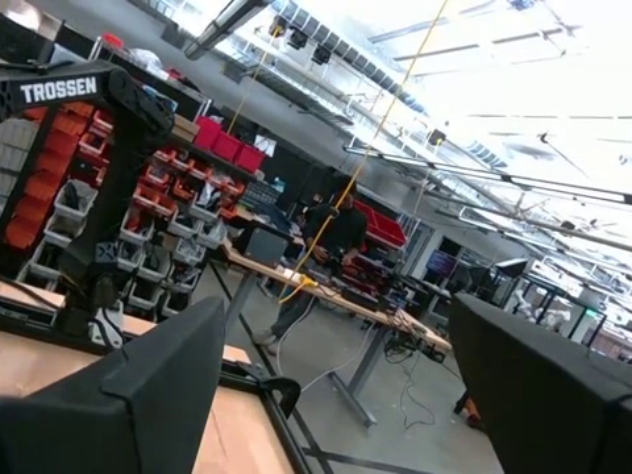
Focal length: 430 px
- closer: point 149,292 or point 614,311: point 149,292
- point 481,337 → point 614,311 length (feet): 18.6
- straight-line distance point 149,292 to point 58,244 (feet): 1.7
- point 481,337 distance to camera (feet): 0.3
